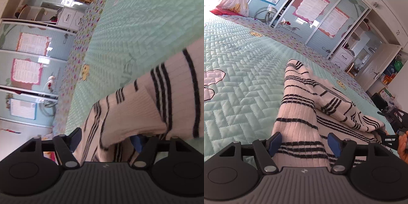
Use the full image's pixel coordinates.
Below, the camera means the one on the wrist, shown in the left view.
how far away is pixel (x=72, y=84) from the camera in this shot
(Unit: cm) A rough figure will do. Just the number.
74

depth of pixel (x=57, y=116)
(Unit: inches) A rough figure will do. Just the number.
47

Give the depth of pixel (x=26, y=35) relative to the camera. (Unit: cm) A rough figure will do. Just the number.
152

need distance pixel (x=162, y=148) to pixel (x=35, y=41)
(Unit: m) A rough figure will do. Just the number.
2.30

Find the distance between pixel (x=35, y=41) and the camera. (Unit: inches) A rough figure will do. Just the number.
65

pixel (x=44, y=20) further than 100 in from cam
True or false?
false

